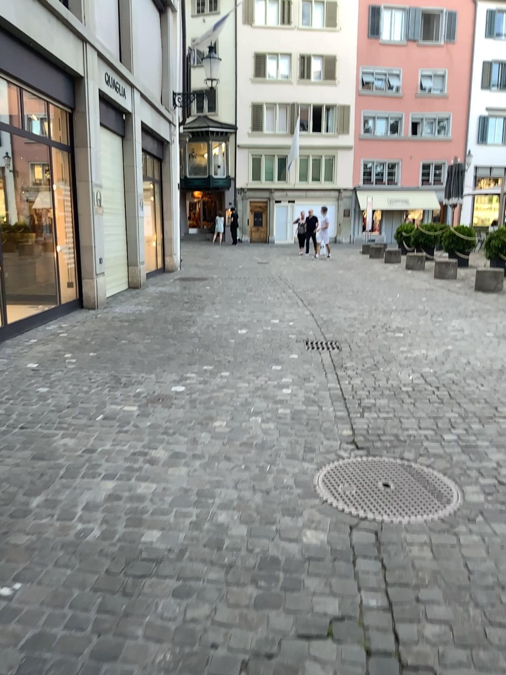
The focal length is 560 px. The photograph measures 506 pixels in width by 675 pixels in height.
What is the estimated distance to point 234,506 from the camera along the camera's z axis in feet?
8.48

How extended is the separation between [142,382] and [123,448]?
1288 mm

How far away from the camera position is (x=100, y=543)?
88.4 inches

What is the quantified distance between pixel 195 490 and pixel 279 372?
2274 millimetres

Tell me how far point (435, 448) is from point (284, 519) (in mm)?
1248

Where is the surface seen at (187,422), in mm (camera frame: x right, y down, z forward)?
(-424, 600, 3668)

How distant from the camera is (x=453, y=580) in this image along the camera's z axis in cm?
206

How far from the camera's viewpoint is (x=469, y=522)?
2.48 metres

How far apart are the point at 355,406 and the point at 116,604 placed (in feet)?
8.29

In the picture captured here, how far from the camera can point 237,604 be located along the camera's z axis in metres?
1.91

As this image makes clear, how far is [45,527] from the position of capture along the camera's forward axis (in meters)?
2.35

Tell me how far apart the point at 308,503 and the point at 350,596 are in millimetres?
679

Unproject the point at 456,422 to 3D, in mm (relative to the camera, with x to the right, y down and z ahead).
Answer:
(1352, 608, 3719)

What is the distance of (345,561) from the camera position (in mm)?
2178

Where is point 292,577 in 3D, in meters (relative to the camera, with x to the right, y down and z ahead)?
(0.15, 0.91, 2.07)

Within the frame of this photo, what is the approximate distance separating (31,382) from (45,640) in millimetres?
2898

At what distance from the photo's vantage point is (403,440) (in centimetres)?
343

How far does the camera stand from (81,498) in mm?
2604
